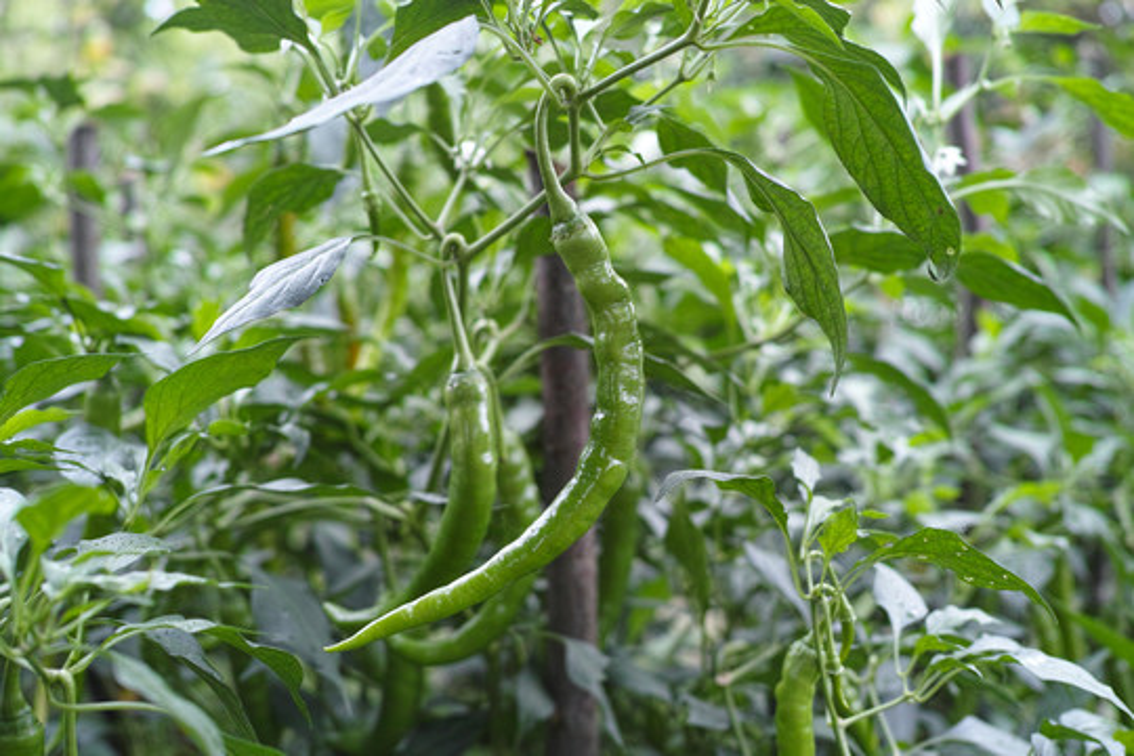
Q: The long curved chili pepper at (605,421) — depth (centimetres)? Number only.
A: 39.9
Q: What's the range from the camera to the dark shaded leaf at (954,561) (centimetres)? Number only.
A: 41.4
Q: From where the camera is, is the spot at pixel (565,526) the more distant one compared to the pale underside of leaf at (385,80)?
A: yes
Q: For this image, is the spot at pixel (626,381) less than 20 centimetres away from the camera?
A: no
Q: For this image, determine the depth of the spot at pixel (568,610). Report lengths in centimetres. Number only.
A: 54.5
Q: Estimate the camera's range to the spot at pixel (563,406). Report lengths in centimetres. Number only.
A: 54.4
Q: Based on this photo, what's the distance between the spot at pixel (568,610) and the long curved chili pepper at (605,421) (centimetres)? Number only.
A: 16.9
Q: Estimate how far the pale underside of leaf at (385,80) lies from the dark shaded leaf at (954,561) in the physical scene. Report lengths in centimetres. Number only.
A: 23.1
